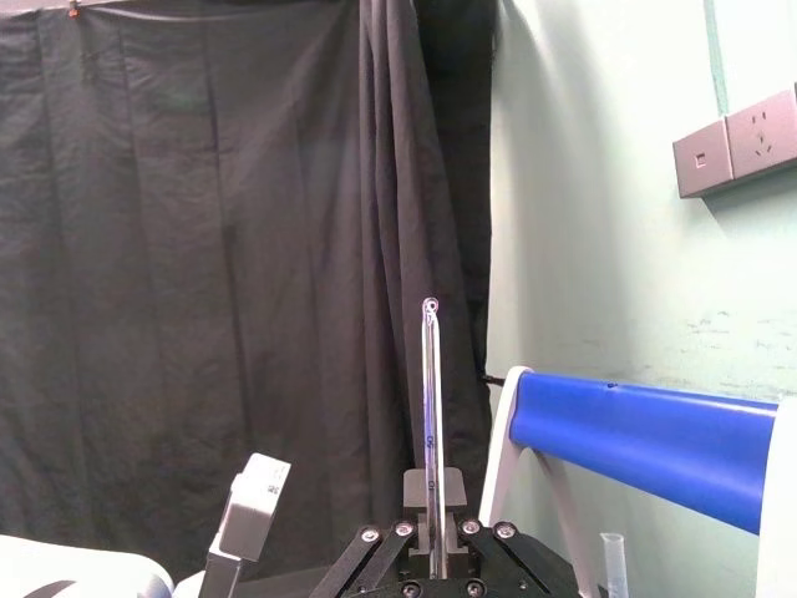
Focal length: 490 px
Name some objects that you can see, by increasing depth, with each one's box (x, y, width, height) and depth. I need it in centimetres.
clear plastic tube: [600, 533, 29, 65]; 42.3 cm
wall power socket: [726, 87, 71, 92]; 59.2 cm
black curtain: [0, 0, 492, 579]; 114.7 cm

